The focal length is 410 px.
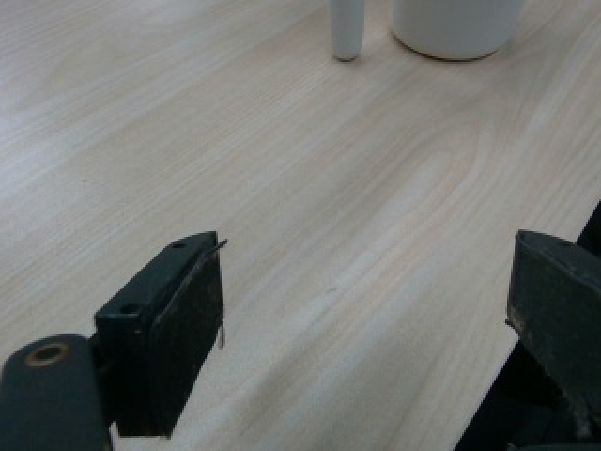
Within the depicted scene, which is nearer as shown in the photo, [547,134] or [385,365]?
[385,365]

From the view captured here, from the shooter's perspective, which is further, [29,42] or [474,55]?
[29,42]

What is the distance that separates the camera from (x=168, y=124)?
20.0cm

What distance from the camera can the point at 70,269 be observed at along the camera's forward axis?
15.7cm

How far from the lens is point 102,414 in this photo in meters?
0.05

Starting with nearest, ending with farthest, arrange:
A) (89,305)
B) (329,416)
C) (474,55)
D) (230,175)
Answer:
(329,416) < (89,305) < (230,175) < (474,55)

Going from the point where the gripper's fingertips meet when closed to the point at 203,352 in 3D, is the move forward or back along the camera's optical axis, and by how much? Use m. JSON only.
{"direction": "back", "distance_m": 0.022}

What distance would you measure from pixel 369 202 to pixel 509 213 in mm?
57

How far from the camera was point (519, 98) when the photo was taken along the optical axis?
0.20 metres

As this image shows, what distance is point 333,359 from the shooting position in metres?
0.13

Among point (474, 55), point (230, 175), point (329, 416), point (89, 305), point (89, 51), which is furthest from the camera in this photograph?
point (89, 51)

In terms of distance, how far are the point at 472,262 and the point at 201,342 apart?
103 millimetres

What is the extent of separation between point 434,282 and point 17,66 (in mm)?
248

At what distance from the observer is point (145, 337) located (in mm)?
67

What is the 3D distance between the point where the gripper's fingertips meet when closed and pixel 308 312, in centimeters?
3.9

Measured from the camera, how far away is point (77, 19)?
26.3 cm

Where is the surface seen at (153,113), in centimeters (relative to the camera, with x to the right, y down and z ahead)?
(-7.2, -5.5, 20.6)

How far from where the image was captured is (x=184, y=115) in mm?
204

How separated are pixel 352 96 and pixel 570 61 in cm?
12.5

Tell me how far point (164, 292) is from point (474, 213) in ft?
0.42

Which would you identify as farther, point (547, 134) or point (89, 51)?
point (89, 51)

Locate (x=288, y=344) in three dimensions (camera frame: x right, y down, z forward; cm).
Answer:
(-0.4, 3.9, 13.4)

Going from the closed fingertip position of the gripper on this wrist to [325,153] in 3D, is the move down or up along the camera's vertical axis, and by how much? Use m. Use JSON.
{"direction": "up", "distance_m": 0.040}

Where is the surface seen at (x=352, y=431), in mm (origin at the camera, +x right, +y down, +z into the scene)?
(15, 60, 117)

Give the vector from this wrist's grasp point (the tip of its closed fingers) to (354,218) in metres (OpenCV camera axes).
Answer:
(0.002, -0.010, 0.048)

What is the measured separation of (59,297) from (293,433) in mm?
95

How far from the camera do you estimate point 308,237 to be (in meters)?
0.16
